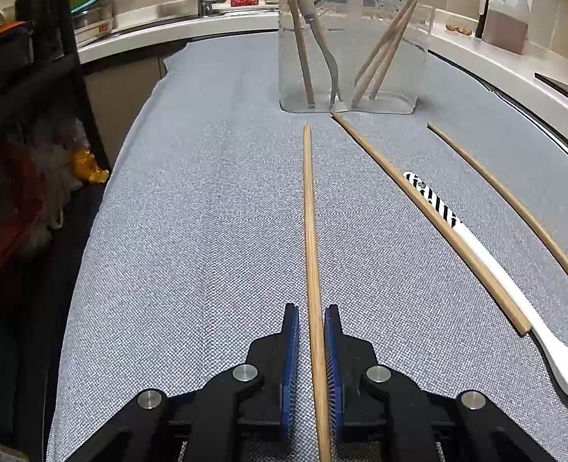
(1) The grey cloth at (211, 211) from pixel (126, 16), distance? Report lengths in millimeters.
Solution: Approx. 1300 millimeters.
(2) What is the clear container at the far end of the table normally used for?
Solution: It is normally used for holding or storing things.
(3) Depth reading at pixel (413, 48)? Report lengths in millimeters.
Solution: Approx. 246 millimeters.
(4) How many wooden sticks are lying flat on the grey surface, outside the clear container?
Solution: Three
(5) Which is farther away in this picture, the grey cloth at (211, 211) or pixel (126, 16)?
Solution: Pixel (126, 16).
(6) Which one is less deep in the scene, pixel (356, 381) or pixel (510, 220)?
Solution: Pixel (356, 381).
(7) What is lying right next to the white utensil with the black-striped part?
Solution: A thin wooden stick is lying right next to it.
